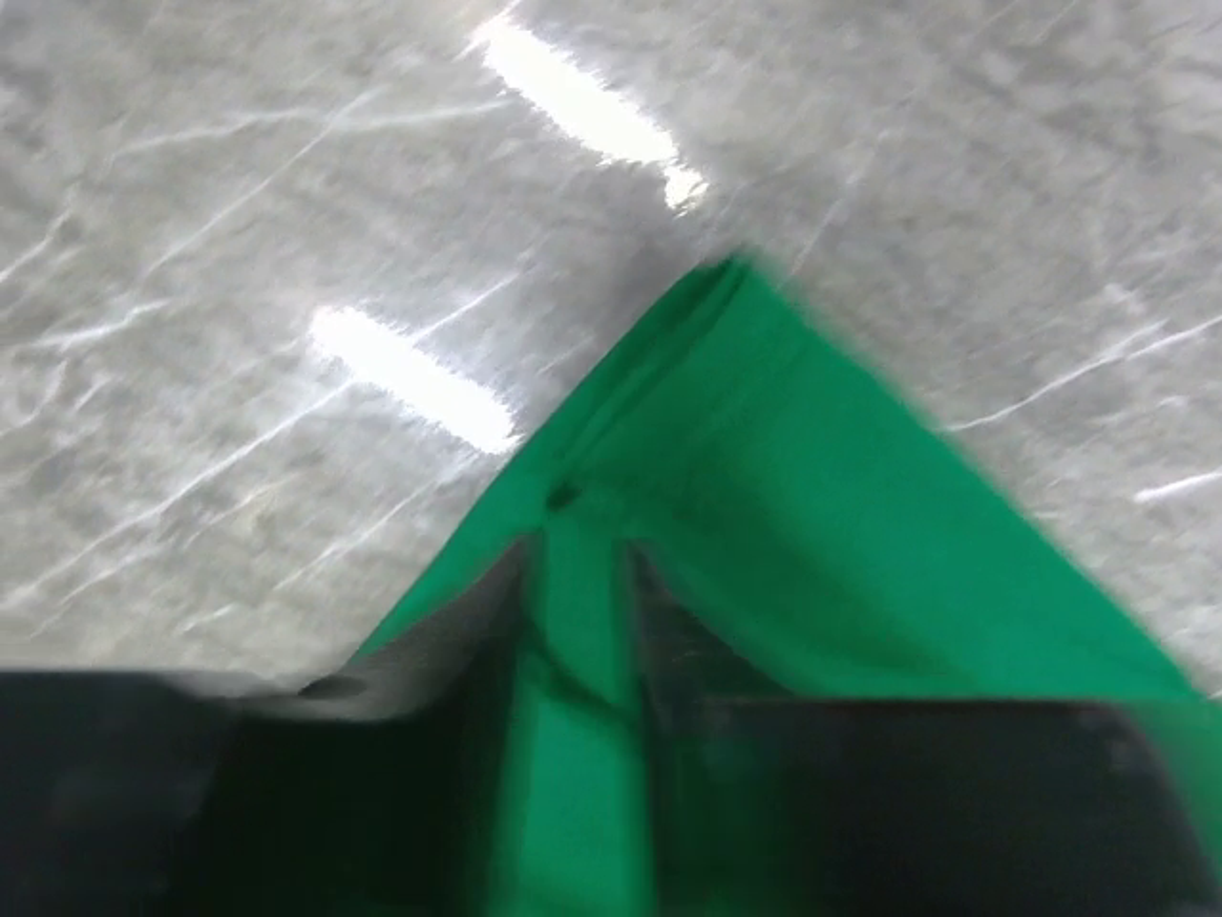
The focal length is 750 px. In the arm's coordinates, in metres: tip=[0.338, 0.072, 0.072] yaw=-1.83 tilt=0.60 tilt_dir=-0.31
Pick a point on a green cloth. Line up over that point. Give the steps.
Green cloth: at (829, 535)
Where the gripper would land: (580, 469)
Error right in the image ≈ 0.070 m
Error up in the image ≈ -0.019 m
Image right, in the arm's axes = (cos(yaw), sin(yaw)) = (cos(-1.83), sin(-1.83)) = (-0.256, -0.967)
Image up, in the arm's axes = (-sin(yaw), cos(yaw)) = (0.967, -0.256)
Move = error right × image right + error up × image up = 0.070 × (-0.256, -0.967) + (-0.019) × (0.967, -0.256) = (-0.036, -0.063) m
Goal = tip + move = (0.338, 0.072) + (-0.036, -0.063) = (0.302, 0.009) m
Distance to move = √((-0.036)² + (-0.063)²) = 0.073 m
Lined up before the move (within 0.02 m)? 0.073 ≥ 0.02, so no
